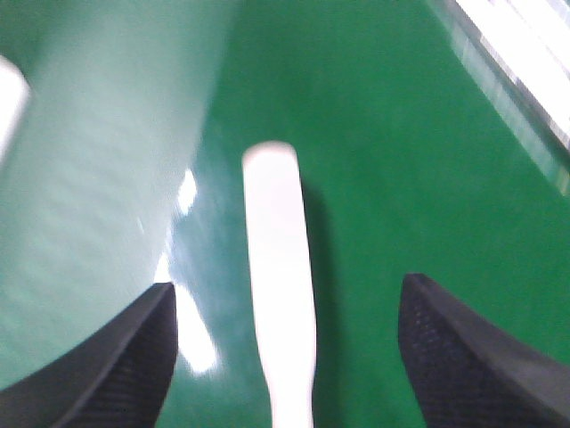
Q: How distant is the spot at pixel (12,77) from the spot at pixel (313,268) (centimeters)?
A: 32.0 cm
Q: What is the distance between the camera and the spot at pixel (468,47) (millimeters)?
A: 402 mm
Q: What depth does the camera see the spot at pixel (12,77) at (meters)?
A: 0.398 m
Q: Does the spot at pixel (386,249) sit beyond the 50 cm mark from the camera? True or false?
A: false
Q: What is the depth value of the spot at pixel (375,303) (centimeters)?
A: 32.8 cm
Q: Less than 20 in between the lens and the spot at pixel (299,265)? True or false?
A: true
